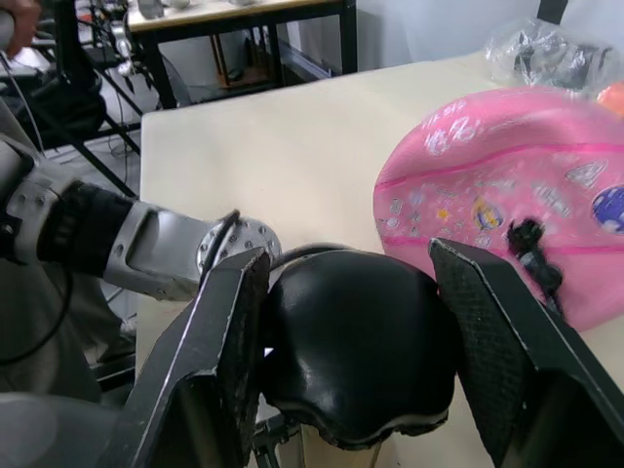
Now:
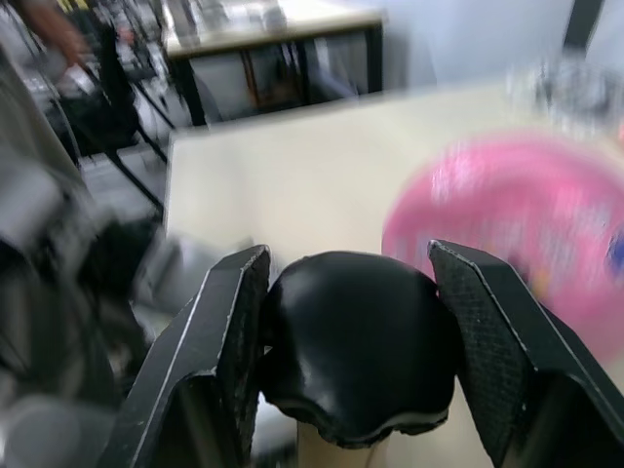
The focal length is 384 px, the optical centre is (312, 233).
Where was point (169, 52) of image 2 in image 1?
[130, 24]
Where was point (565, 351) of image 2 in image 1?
on the gripper
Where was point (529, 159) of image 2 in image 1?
[532, 106]
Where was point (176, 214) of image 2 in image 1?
[149, 191]
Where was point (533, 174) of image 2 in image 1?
[538, 120]
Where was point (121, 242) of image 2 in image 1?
[87, 209]
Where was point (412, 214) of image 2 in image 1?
[408, 171]
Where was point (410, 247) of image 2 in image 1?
[407, 205]
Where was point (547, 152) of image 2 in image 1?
[550, 98]
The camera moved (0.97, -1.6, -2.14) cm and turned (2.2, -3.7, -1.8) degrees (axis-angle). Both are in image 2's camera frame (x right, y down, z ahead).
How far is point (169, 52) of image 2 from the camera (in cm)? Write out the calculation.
In image 1: (130, 24)
Lens distortion: small
Corrected for the turn = (130, 24) rotated by (-2.2, 3.7, 1.8) degrees = (169, 43)
Shift in y = 43 - 52 = -9 px, too small to triangulate
Estimated depth ≈ 130.4 cm
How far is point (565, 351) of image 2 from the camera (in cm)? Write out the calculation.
In image 1: it moves with the camera, so can't triangulate
Estimated depth ≈ 5.8 cm
